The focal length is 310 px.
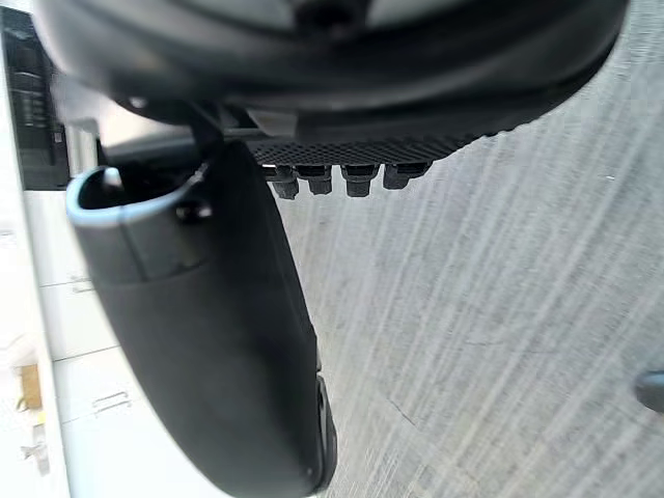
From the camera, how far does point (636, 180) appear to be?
482 millimetres

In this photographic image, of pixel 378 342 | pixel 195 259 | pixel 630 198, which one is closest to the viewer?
pixel 195 259

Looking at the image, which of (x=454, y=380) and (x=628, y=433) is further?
(x=454, y=380)

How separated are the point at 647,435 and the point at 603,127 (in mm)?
513

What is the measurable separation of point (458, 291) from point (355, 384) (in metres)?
0.484

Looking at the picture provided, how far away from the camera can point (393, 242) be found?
83.0 centimetres

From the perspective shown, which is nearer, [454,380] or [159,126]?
[159,126]

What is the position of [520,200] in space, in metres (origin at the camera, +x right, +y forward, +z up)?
(0.352, 0.605, 0.104)

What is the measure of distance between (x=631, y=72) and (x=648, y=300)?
13.93 inches

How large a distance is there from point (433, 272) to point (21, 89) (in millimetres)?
1412

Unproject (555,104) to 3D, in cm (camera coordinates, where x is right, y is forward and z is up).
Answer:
(4.1, 5.9, 2.8)

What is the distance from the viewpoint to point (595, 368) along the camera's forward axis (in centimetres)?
55.6

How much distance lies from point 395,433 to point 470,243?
1.924 ft

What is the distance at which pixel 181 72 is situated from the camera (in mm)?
45

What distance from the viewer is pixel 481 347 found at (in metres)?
0.693

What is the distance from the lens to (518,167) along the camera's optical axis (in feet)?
1.969

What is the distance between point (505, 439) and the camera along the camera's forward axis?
684 millimetres

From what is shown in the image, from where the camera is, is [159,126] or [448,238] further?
[448,238]

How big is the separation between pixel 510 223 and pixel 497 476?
0.567m

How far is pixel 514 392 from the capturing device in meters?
0.657

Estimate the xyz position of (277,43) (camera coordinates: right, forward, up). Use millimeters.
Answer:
(-8, 42, 28)

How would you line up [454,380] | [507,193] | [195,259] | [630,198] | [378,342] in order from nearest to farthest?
[195,259] < [630,198] < [507,193] < [454,380] < [378,342]

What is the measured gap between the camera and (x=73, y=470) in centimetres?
110.0
